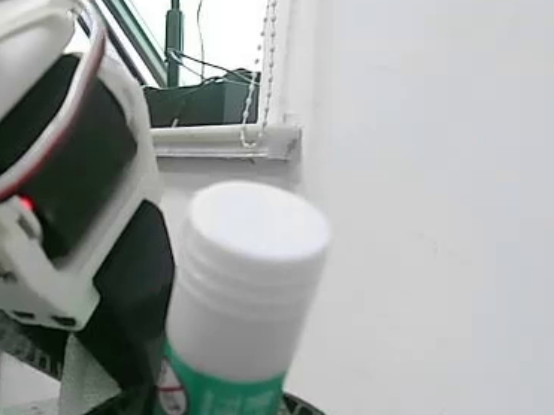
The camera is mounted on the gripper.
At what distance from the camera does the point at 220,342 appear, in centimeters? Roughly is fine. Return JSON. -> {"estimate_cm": 10}
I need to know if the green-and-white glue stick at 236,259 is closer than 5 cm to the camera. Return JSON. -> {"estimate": false}
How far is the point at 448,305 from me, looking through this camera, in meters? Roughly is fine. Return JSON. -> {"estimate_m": 0.50}
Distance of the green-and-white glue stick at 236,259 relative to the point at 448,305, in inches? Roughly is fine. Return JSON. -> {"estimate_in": 17}
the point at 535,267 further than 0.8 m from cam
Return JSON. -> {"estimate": false}
